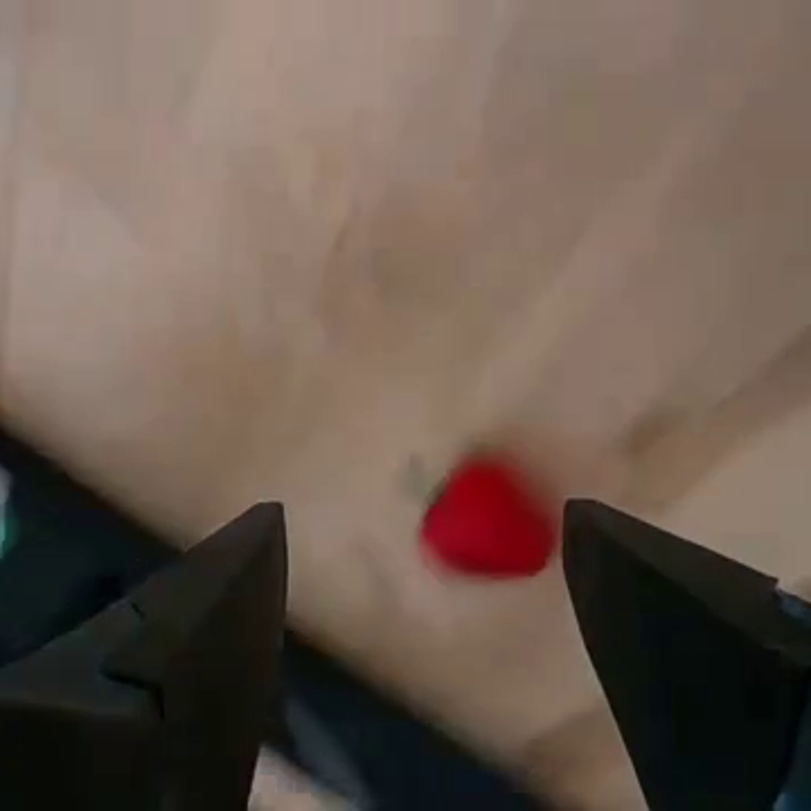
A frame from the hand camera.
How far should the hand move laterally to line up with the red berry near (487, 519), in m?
0.024 to the right

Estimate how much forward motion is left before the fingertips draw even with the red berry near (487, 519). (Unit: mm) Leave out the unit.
71

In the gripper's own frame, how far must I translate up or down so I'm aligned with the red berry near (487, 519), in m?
0.034 down

